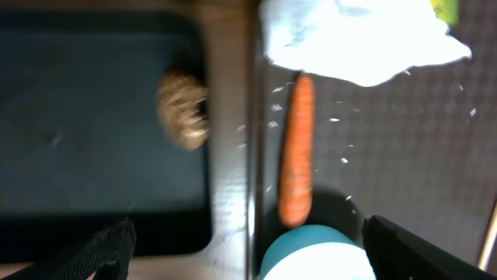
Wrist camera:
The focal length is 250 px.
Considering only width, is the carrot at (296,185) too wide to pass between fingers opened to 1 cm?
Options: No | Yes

Yes

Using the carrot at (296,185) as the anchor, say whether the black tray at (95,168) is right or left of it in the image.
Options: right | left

left

